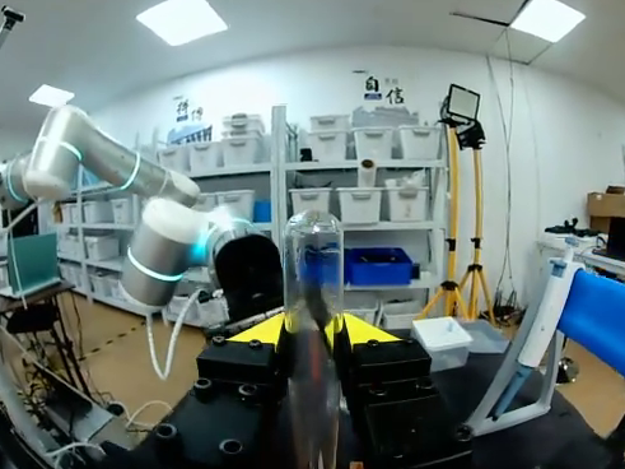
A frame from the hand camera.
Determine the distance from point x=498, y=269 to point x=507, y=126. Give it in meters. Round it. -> 1.4 m
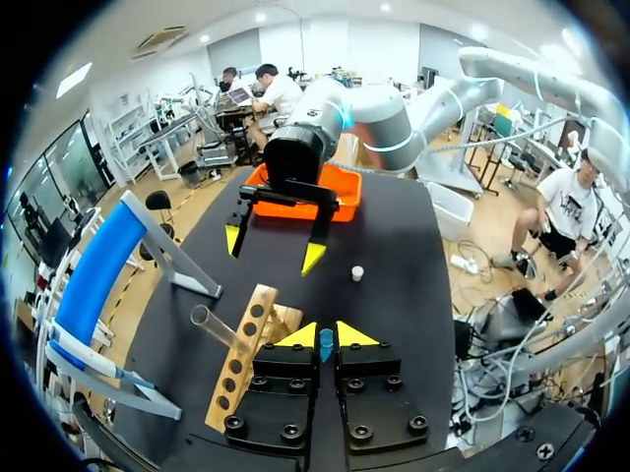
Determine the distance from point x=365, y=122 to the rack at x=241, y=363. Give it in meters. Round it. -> 0.4 m
